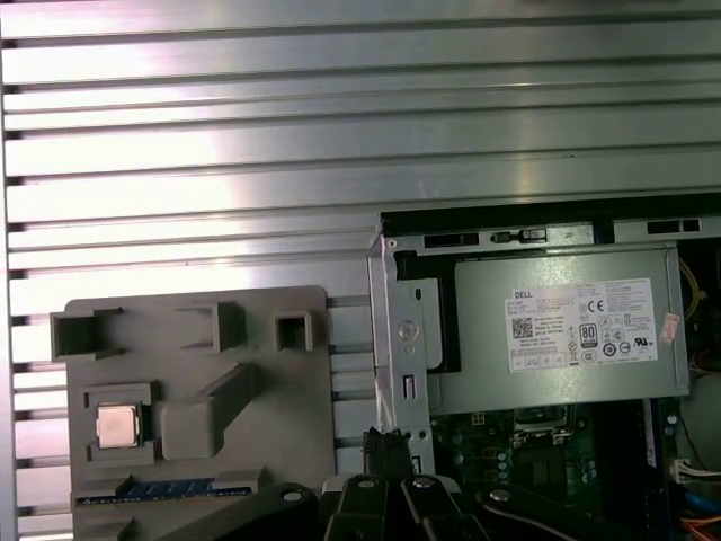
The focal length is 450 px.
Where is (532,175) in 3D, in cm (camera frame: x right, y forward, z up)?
(15.1, 39.1, 8.9)

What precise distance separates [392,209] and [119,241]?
0.775 ft

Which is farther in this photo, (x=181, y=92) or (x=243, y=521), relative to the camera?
(x=181, y=92)

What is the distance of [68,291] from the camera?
377 mm

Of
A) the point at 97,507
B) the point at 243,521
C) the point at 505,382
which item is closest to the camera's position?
the point at 243,521

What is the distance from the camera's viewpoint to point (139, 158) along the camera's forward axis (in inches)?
15.08

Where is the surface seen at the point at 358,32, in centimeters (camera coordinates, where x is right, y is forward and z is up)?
(-0.2, 39.2, 21.6)

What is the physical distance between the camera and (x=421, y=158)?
38.9cm

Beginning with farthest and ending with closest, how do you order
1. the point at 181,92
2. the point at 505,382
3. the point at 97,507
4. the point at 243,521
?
the point at 181,92 → the point at 97,507 → the point at 505,382 → the point at 243,521

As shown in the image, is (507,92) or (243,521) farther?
(507,92)

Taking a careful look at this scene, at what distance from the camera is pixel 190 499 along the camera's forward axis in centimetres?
35.4

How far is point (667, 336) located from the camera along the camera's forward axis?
0.746ft

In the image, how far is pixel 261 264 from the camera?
382 mm

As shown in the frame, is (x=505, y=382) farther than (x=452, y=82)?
No

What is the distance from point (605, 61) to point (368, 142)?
227 millimetres

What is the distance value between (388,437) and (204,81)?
35.5 cm

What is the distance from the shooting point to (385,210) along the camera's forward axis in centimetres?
38.6

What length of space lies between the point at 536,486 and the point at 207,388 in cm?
27.4

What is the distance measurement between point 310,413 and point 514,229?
23.9 cm

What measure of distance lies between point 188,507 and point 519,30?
50.1 centimetres

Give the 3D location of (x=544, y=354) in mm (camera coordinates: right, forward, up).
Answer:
(93, 226, -40)

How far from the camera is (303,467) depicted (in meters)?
0.371

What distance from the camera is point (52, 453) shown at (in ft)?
1.220
